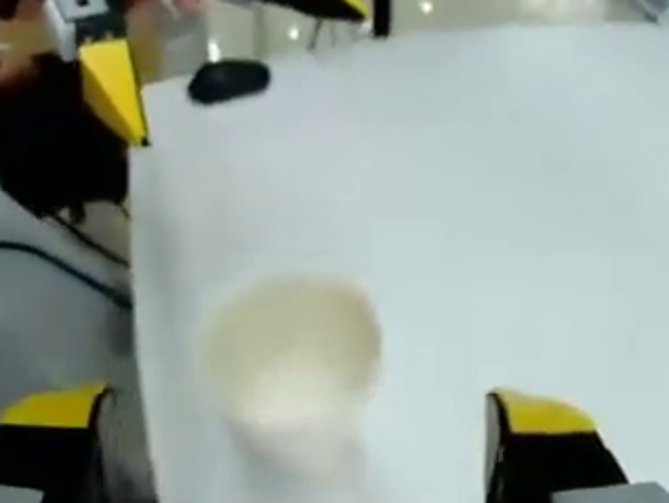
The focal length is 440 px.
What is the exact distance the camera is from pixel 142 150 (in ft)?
1.375

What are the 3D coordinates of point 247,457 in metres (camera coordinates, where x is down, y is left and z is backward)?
(0.120, 0.047, -0.234)

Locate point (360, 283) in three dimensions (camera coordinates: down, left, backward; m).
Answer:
(0.022, -0.019, -0.316)

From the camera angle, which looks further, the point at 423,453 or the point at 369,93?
the point at 369,93

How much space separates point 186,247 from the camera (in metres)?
0.336

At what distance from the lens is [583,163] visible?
0.402 metres

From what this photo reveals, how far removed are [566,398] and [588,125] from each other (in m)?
0.338

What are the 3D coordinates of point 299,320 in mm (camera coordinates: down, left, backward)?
(28, 14, -179)

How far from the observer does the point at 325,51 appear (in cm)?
54.8

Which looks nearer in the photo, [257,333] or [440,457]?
[257,333]

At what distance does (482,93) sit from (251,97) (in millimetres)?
270

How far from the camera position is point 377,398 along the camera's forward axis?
0.855ft

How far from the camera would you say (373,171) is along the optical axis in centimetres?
39.1

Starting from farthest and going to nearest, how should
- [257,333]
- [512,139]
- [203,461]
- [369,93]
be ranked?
[369,93]
[512,139]
[203,461]
[257,333]

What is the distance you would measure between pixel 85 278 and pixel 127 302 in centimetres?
4.4

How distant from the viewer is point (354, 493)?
223 millimetres

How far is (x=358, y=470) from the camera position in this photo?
0.761 ft

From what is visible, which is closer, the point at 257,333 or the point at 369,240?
the point at 257,333

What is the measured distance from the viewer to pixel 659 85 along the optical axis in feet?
1.742

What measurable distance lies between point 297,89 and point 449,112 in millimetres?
174

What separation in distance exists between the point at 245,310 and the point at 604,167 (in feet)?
1.313

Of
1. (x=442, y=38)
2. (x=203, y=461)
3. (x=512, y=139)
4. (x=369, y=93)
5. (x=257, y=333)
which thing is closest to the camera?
(x=257, y=333)

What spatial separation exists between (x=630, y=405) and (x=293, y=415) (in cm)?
24.2
